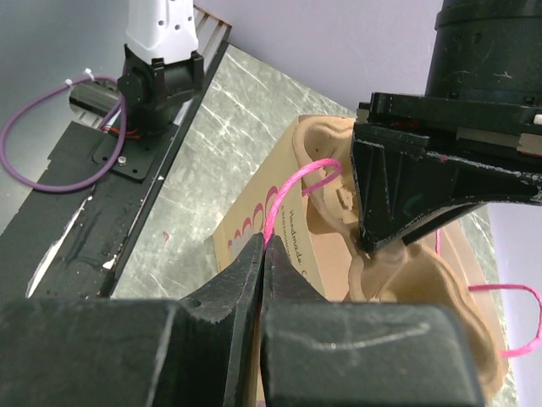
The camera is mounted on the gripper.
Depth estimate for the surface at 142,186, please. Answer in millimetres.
The depth is 454 mm.
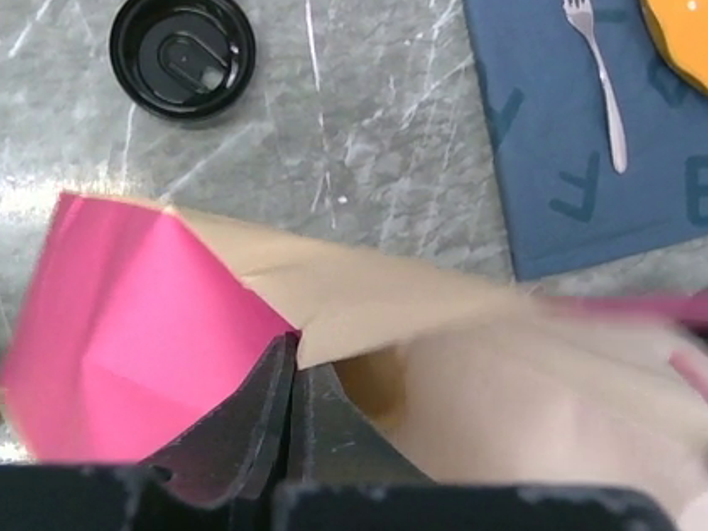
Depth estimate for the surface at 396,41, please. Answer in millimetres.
The depth is 467 mm.
